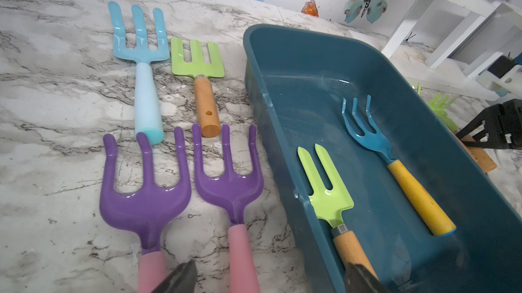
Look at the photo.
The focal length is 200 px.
When the pale blue fork located at (x=140, y=39) is dragged toward the photo's centre, which side of it leads, right or left? right
To protect a centred gripper from the pale blue fork located at (x=140, y=39), on which side should a bumper pad go, left or right? left
